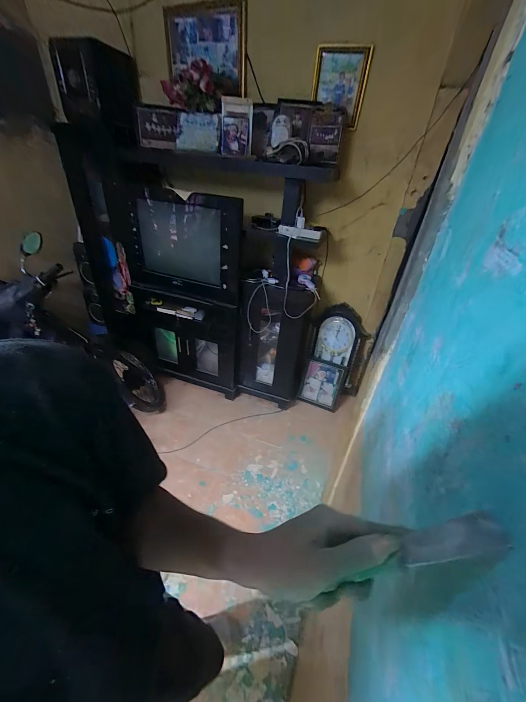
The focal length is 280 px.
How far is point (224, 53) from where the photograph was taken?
1070mm

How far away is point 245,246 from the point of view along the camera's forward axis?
1.588m

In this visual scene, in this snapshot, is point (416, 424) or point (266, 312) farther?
point (266, 312)

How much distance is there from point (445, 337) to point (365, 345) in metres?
1.548

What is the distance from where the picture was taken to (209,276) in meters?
2.310

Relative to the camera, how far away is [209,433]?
5.972ft

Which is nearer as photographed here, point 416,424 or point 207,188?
point 416,424

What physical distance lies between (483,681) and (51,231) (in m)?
2.447

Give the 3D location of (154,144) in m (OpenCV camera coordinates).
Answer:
(-0.544, -1.035, 1.396)

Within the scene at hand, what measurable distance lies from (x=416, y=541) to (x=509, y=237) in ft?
1.128

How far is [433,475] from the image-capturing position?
0.348m

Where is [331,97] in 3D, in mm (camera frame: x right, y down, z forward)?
(324, -1204, 1322)

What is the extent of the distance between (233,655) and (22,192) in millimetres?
2561

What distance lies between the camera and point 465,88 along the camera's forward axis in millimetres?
1150

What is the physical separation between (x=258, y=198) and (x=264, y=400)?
1.327 meters

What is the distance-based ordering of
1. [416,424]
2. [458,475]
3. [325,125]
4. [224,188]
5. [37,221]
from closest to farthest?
[458,475] < [416,424] < [325,125] < [224,188] < [37,221]

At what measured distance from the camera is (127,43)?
1.272 meters

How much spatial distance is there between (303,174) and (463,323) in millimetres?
1136

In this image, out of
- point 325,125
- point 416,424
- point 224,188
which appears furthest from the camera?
point 224,188

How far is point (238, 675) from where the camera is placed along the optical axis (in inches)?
39.26

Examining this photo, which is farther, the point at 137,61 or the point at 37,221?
the point at 37,221

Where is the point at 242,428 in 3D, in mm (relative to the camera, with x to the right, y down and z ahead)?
(-137, 522, 1866)

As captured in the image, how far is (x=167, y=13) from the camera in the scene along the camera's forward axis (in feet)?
3.857
